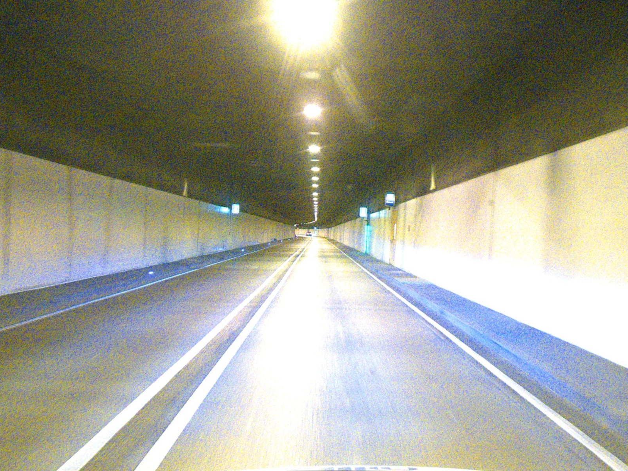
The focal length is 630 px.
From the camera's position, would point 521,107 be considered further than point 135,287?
No

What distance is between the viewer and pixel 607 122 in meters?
7.73

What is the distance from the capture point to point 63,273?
1526cm

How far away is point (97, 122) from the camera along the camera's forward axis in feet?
56.5

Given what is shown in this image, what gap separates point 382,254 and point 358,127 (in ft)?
44.3

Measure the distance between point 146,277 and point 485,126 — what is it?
10.8 meters

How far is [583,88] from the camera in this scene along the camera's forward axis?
28.0 ft

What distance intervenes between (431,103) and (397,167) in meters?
12.1

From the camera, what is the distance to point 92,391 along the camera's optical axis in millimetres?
6144

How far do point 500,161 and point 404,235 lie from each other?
1330 centimetres

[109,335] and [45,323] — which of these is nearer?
[109,335]

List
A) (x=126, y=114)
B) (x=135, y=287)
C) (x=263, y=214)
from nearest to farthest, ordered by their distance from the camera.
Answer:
(x=135, y=287) → (x=126, y=114) → (x=263, y=214)

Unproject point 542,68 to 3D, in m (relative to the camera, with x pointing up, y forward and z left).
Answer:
(2.58, 10.16, -3.71)

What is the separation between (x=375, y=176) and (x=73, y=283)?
25551 millimetres

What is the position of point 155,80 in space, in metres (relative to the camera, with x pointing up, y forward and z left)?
(3.50, 15.11, 3.74)

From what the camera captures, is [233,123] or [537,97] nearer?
[537,97]

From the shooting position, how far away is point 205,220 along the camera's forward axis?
111ft

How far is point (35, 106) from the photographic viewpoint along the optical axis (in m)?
13.5

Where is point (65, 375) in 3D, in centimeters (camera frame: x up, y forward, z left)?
(-142, 683, 263)

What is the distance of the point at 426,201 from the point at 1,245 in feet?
42.1

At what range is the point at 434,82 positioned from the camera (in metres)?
14.7

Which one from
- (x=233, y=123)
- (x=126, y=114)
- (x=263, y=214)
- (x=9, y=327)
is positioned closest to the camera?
(x=9, y=327)

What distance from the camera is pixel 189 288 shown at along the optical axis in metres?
17.4
